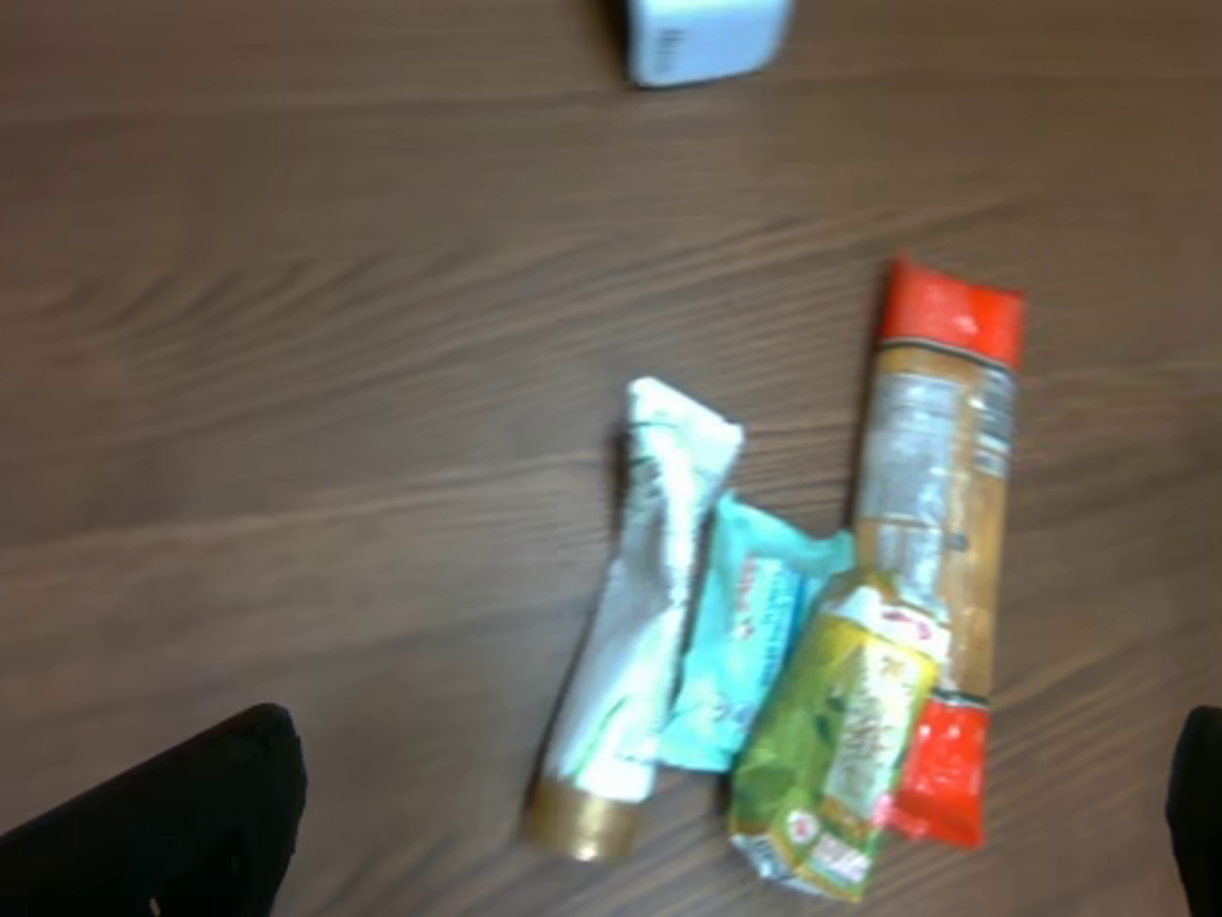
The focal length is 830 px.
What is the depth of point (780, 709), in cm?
37.3
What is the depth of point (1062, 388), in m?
0.507
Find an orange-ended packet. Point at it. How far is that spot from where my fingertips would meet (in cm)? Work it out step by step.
Where the fingertips would meet: at (716, 753), depth: about 9.5 cm
Orange-ended packet: at (950, 332), depth: about 45.1 cm
Ahead = object depth - fingertip depth = 45.1 - 9.5 = 35.6 cm
Right of the fingertips: about 12.5 cm
Down from the fingertips: about -10.4 cm
Total distance = sqrt(ahead^2 + right^2 + down^2) = sqrt(35.6^2 + 12.5^2 + (-10.4)^2) = 39.1 cm
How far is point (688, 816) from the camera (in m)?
0.392
